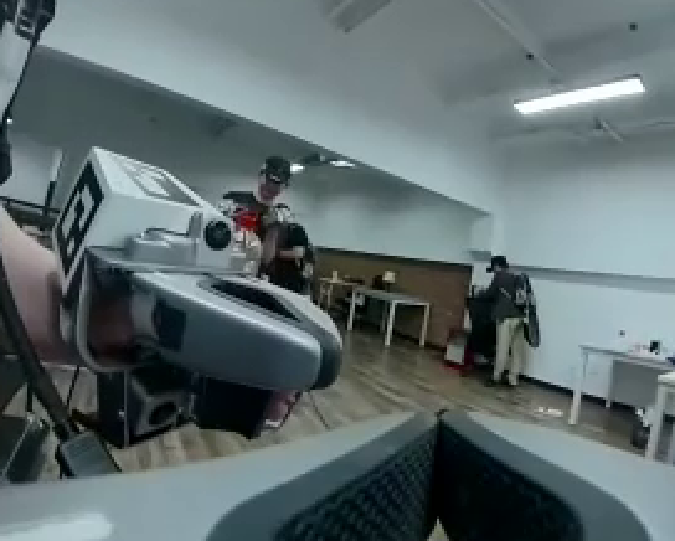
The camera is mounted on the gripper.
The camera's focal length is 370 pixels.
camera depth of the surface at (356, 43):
3.5 meters.
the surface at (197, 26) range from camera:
2.9 meters.
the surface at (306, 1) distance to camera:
3.2 meters.
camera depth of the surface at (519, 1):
2.5 meters.
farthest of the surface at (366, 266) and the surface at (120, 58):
The surface at (366, 266).
